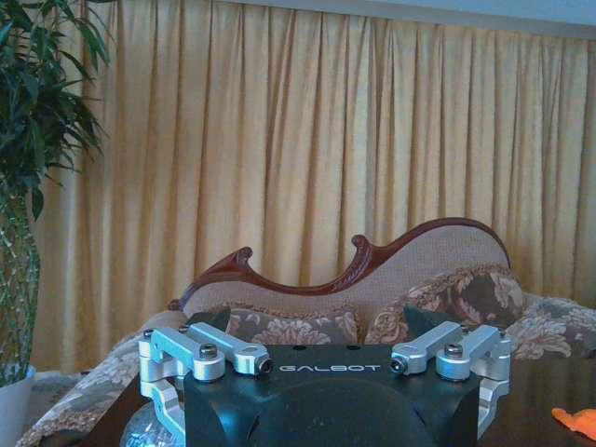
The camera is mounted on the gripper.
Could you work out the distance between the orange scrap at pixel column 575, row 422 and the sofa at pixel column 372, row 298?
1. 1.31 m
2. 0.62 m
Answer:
1
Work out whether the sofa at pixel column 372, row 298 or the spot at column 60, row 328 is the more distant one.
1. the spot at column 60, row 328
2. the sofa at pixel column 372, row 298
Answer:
1
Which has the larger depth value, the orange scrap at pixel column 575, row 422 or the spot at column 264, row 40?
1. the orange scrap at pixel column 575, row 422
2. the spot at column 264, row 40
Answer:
2
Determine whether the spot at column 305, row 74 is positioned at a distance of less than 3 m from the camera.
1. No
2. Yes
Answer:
2
